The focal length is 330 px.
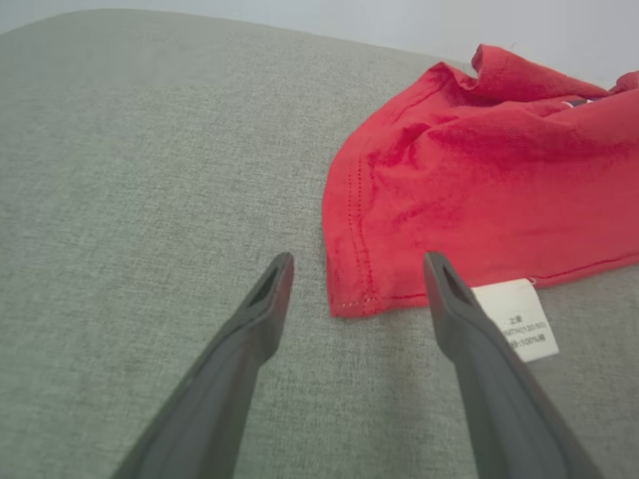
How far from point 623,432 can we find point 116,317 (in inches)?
7.94

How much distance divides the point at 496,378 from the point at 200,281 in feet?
0.371

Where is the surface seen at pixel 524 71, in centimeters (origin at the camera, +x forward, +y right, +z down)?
(21.0, 14.1, -11.7)

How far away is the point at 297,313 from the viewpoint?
0.130m

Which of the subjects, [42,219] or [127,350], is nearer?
[127,350]

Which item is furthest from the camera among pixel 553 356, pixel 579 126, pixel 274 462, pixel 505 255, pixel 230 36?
pixel 230 36

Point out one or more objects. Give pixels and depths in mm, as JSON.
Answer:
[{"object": "white care label", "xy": [524, 319], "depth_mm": 125}]

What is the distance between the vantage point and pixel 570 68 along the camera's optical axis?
19.48 inches

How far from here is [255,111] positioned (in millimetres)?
210

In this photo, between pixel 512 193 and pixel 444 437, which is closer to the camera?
pixel 444 437

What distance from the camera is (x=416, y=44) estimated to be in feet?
1.682

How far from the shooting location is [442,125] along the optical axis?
0.556ft

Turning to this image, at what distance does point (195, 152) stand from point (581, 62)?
0.633 m

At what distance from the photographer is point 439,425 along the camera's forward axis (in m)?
0.108

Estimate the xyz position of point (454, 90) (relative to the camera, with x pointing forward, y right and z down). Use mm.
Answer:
(228, 98, -108)

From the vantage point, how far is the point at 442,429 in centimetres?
10.7

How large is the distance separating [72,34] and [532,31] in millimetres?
591

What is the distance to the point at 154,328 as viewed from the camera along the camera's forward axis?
124mm
